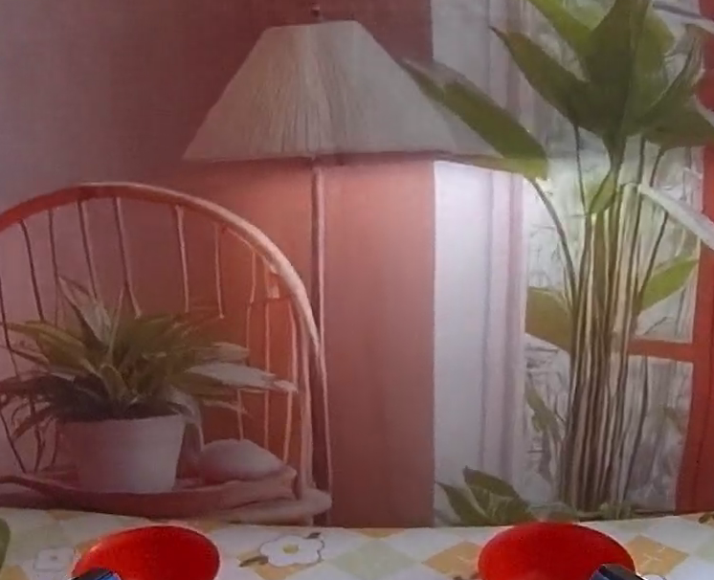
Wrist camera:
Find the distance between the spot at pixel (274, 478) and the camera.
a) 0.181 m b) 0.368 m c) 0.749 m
c)
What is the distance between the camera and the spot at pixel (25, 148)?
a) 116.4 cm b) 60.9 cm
b)
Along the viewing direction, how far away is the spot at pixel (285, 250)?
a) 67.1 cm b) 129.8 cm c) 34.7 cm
a)
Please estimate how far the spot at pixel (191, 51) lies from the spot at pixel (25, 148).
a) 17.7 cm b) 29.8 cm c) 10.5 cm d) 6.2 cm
a)
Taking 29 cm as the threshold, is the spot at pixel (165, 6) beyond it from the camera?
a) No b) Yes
b)
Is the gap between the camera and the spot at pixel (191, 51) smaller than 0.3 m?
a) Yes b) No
b)
